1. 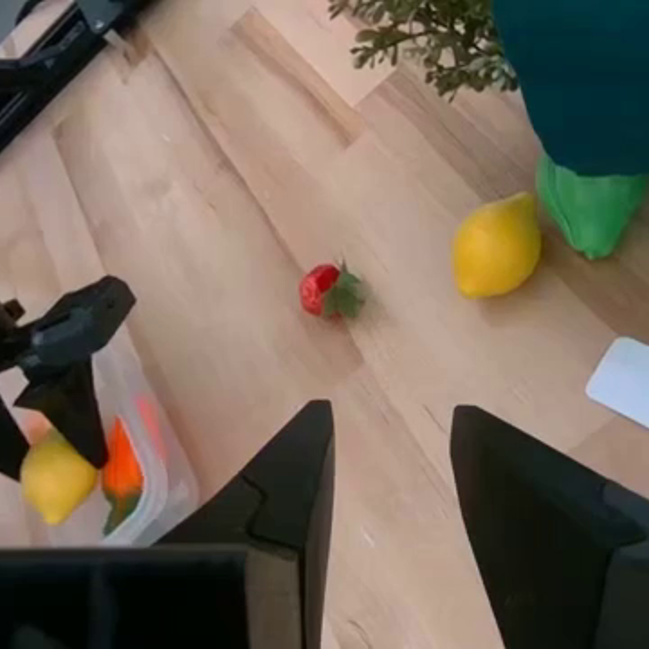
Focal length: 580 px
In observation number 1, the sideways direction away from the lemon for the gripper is left.
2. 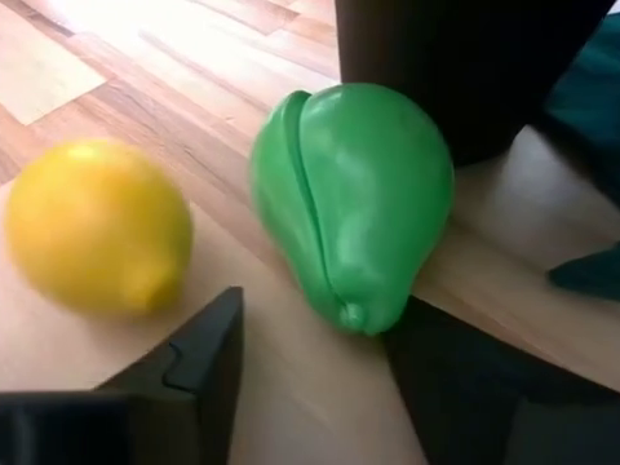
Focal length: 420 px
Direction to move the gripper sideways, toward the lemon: left.
